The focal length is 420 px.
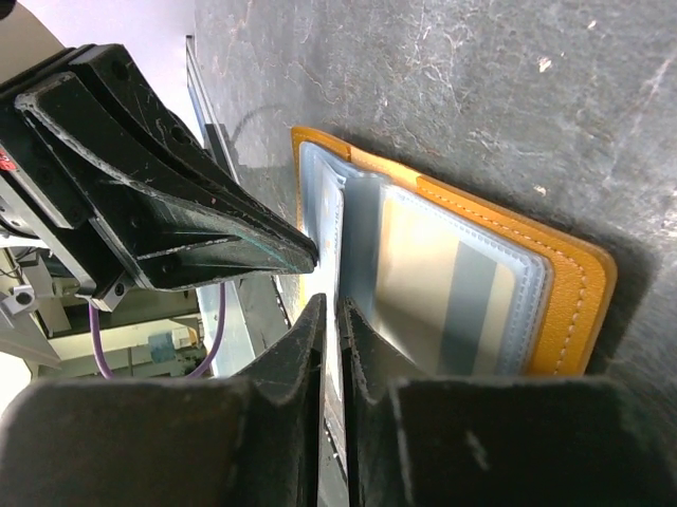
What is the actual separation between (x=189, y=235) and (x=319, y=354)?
113mm

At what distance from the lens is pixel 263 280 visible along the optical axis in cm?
33.6

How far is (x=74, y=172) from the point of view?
0.511ft

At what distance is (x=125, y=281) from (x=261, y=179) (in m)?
0.140

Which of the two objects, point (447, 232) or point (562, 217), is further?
point (447, 232)

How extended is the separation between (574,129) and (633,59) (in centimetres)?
1.5

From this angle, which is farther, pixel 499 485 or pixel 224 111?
pixel 224 111

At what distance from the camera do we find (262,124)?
287 millimetres

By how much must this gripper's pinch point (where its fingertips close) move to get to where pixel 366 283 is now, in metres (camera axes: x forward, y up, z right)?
(0.002, 0.007, 0.013)

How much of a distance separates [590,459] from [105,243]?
0.677 feet

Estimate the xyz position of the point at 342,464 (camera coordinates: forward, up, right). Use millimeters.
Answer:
(229, -116, 3)

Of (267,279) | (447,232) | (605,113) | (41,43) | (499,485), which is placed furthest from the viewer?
(267,279)

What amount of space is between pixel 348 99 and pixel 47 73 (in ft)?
0.364

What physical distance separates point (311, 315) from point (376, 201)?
45 mm

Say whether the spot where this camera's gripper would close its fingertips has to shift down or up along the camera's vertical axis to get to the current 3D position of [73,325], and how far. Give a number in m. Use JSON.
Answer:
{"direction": "down", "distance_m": 0.745}

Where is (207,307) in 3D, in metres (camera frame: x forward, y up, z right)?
(0.742, -0.095, -0.231)

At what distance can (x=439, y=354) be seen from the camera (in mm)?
119

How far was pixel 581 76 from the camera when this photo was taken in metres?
0.079

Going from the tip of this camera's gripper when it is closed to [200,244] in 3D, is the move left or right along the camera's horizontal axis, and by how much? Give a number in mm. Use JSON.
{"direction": "left", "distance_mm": 59}

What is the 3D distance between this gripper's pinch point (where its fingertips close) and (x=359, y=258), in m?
0.019

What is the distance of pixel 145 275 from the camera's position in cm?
19.3

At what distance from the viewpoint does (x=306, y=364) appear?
0.282ft

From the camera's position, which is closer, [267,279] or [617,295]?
[617,295]

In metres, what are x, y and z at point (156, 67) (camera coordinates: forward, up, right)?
(0.619, 0.284, -0.272)

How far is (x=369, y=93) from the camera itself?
0.499 feet

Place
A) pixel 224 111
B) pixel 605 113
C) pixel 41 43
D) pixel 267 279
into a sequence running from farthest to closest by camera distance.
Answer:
1. pixel 224 111
2. pixel 267 279
3. pixel 41 43
4. pixel 605 113

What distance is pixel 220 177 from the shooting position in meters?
0.183
